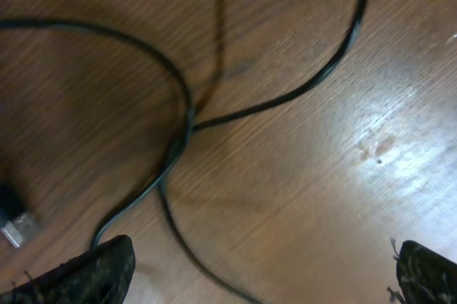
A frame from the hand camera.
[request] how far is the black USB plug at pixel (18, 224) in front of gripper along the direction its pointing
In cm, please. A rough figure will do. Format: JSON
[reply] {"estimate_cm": 4}
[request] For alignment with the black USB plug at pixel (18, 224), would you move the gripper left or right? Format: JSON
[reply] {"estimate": "left"}
